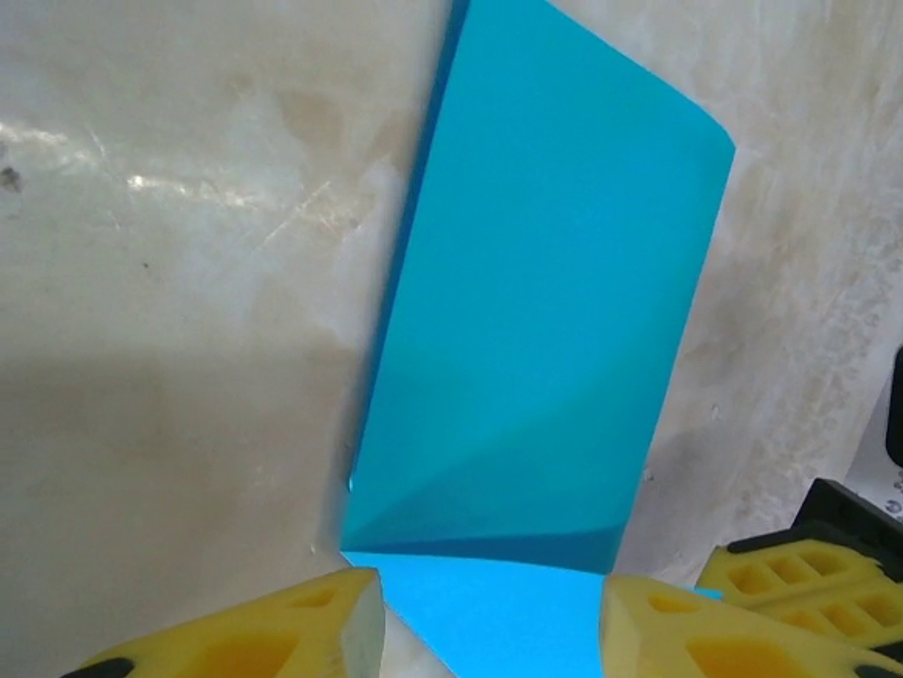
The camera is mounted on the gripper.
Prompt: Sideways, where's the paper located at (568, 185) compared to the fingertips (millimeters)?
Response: right: 15 millimeters

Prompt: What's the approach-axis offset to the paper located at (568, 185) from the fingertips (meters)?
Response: approx. 0.058 meters

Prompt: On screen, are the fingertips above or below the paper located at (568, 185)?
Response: below

